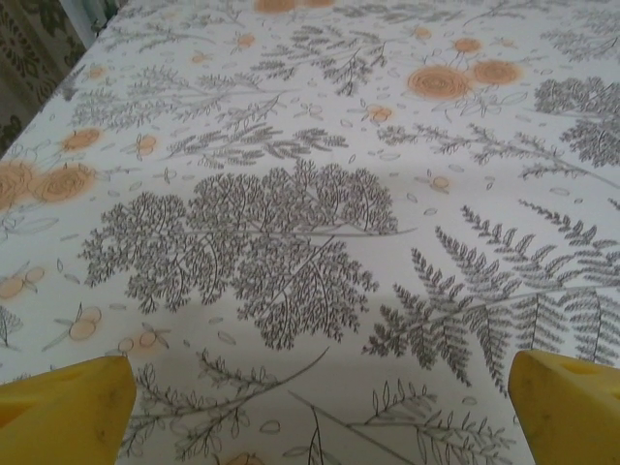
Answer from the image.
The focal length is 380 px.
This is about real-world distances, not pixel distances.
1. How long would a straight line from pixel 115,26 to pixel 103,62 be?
Around 6.3 cm.
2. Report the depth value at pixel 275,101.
Somewhere near 25.1 cm.
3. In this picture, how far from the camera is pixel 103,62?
About 29.8 cm.
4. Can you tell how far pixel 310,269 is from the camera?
Roughly 17.1 cm.
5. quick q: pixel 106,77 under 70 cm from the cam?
Yes.
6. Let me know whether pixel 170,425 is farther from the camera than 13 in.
No.
